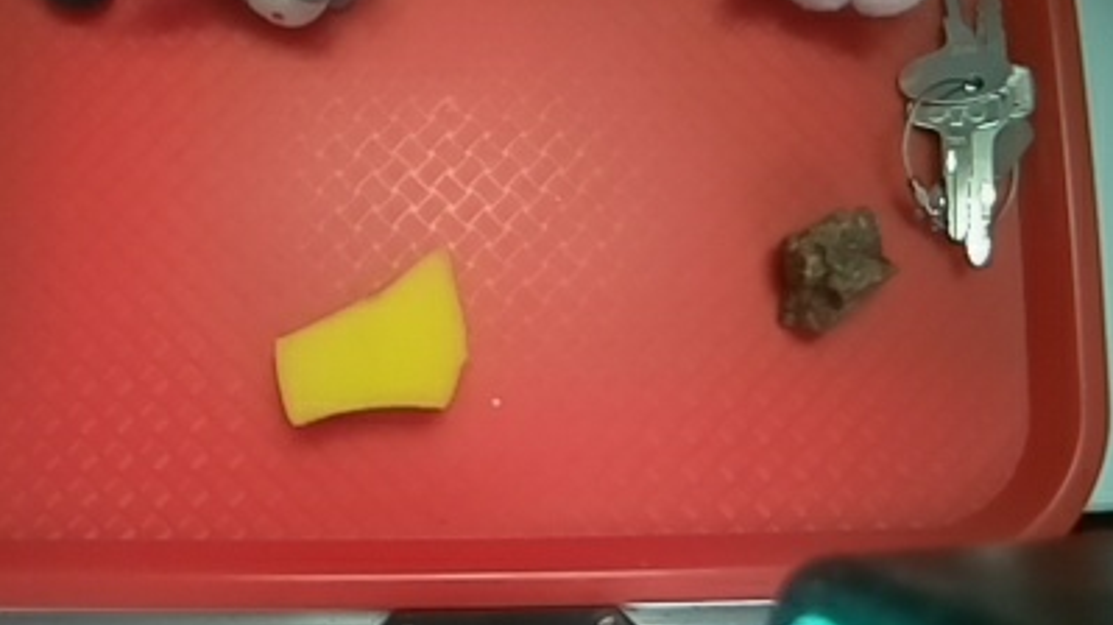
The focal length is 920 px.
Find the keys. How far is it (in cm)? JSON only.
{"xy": [966, 118], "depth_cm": 28.7}
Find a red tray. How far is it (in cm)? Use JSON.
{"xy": [425, 523], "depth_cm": 28.3}
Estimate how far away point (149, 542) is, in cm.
27.9
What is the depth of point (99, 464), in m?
0.282
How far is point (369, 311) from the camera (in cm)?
26.8
